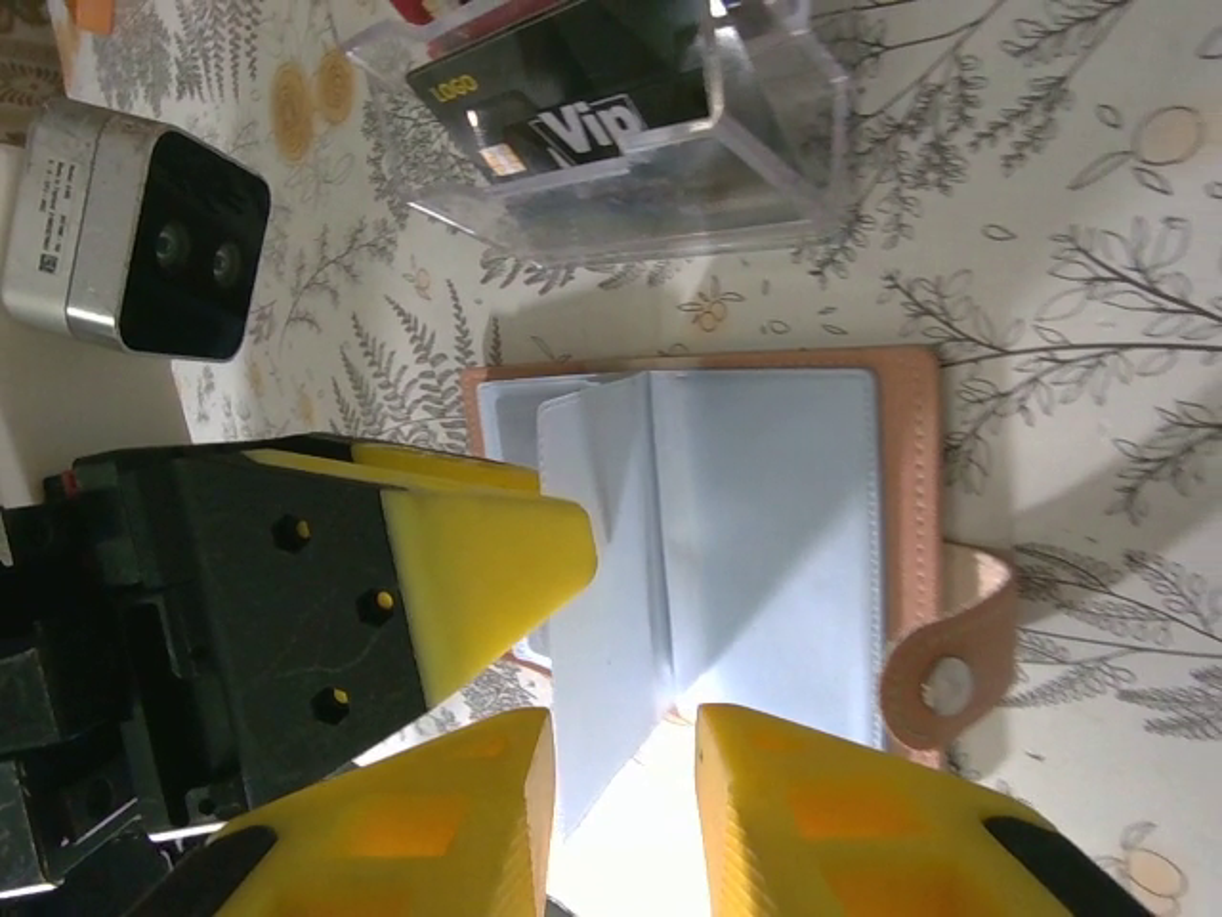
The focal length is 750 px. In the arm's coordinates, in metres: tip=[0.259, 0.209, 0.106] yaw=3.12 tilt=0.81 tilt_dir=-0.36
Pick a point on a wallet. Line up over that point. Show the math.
Wallet: pixel (778, 577)
Spot straight below the gripper: (918, 567)
Gap right in the image ≈ -0.031 m
Gap up in the image ≈ -0.009 m
Image right, in the arm's axes = (cos(yaw), sin(yaw)) = (cos(3.12), sin(3.12)) = (-1.000, 0.022)
Image up, in the arm's axes = (-sin(yaw), cos(yaw)) = (-0.022, -1.000)
Move = gap right * image right + gap up * image up = -0.031 * (-1.000, 0.022) + (-0.009) * (-0.022, -1.000) = (0.031, 0.008) m
New position = tip + move = (0.259, 0.209) + (0.031, 0.008) = (0.290, 0.217) m
Length of the move = sqrt(0.031^2 + 0.008^2) = 0.032 m
Lined up to begin with (within 0.02 m)? 0.032 >= 0.02, so no
